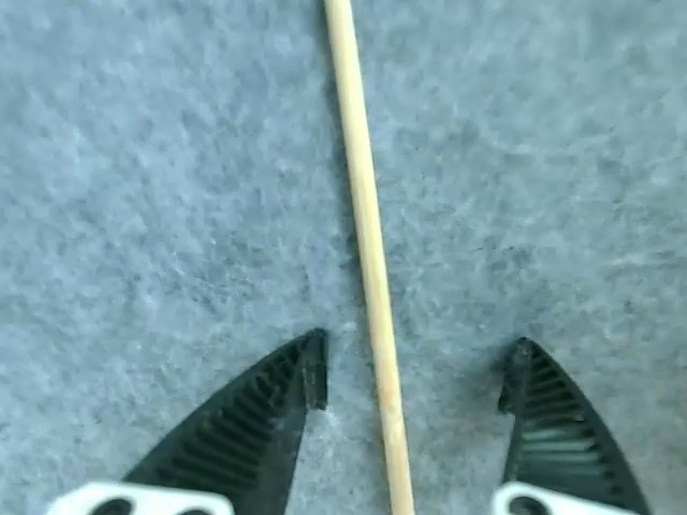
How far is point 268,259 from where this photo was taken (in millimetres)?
114

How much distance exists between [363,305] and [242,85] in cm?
5.8

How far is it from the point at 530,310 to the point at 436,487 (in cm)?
5.1

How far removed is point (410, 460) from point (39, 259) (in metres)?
0.10

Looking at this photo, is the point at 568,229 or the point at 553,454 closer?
the point at 553,454

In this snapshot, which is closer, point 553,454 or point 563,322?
point 553,454

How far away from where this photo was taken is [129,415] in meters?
0.12

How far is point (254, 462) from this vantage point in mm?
85

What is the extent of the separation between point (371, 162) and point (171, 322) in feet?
0.20

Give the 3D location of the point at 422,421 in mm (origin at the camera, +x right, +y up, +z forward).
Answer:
(17, -41, 121)

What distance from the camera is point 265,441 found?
0.292 ft

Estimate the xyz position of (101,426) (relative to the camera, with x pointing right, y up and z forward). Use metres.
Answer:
(-0.061, -0.040, 0.116)

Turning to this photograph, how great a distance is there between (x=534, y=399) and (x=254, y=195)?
74 mm

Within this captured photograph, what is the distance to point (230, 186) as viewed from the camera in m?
0.11

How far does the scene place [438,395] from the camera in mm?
121

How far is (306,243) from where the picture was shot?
0.11 meters

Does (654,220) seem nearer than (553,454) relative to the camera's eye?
No

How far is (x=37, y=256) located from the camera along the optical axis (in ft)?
0.36

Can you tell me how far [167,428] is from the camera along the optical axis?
0.12m

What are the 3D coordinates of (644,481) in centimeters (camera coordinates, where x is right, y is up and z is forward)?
(7.6, -5.9, 12.8)
